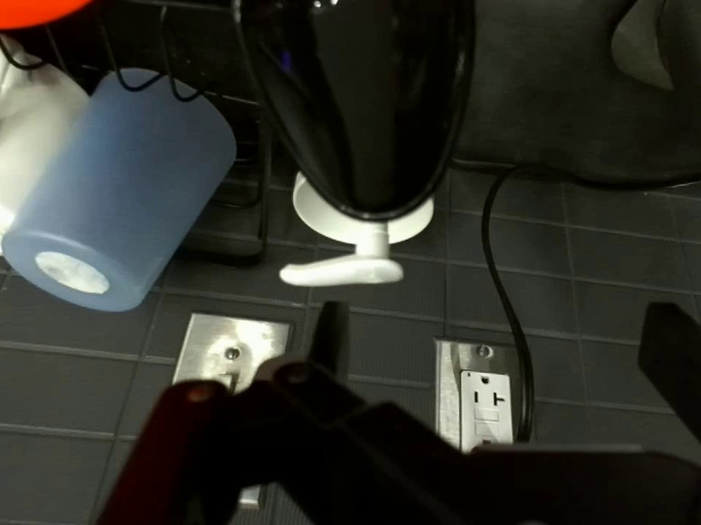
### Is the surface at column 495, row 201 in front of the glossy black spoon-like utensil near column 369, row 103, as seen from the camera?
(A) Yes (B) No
(B)

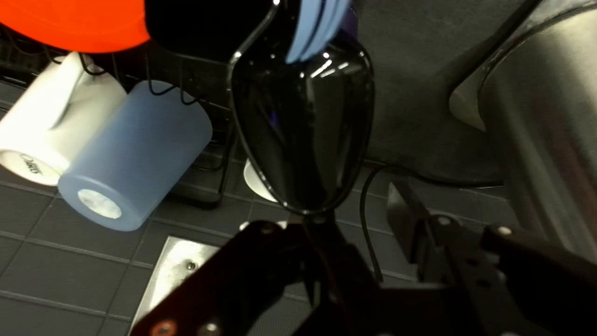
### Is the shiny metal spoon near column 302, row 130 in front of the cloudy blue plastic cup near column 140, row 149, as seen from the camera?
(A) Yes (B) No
(A)

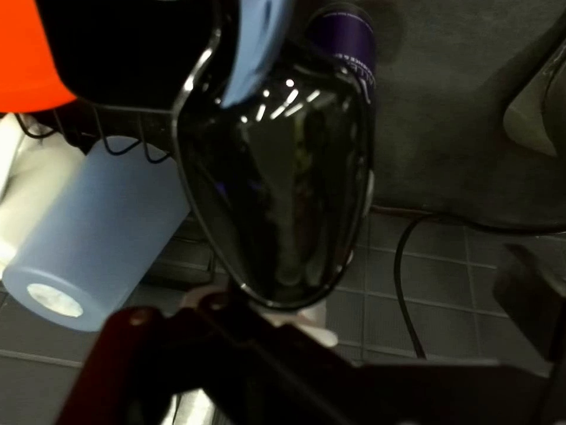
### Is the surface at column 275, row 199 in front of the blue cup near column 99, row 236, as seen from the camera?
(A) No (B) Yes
(B)

